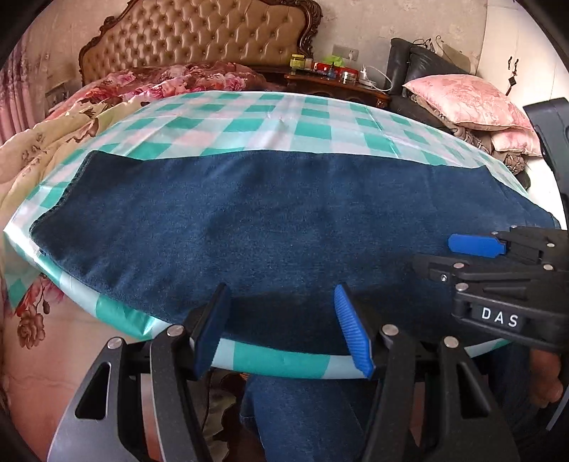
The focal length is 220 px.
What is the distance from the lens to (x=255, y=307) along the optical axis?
4.72 inches

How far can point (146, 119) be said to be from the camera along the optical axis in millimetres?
344

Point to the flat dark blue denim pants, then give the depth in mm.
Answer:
(270,227), 163 mm

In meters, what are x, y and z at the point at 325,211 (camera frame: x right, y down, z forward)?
(0.034, -0.019, 0.179)

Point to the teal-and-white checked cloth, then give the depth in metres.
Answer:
(284, 120), 0.344 metres

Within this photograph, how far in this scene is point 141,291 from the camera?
0.392ft

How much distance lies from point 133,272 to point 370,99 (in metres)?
1.24

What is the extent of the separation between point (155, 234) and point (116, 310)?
0.07 m

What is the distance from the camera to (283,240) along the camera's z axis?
6.12 inches

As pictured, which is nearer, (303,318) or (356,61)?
(303,318)

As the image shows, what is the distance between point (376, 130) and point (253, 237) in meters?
0.35

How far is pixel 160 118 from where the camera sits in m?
0.34

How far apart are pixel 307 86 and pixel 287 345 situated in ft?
3.78

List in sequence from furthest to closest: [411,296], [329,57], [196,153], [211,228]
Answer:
[329,57], [196,153], [211,228], [411,296]

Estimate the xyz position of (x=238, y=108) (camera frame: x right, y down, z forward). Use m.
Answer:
(-0.094, -0.259, 0.393)

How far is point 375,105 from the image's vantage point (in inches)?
38.02

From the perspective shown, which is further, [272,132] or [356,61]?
[356,61]

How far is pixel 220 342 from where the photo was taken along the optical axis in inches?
4.18

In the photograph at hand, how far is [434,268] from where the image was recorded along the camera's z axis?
0.12 meters
